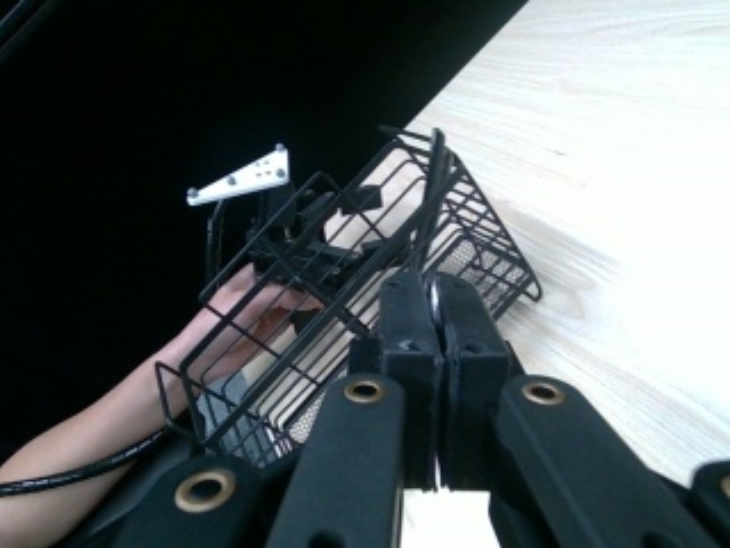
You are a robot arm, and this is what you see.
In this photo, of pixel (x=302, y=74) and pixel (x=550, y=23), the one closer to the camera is pixel (x=550, y=23).
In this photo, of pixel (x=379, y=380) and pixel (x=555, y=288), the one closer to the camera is pixel (x=379, y=380).
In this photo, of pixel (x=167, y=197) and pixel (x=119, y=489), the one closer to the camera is pixel (x=119, y=489).
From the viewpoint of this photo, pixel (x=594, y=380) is 286mm away.
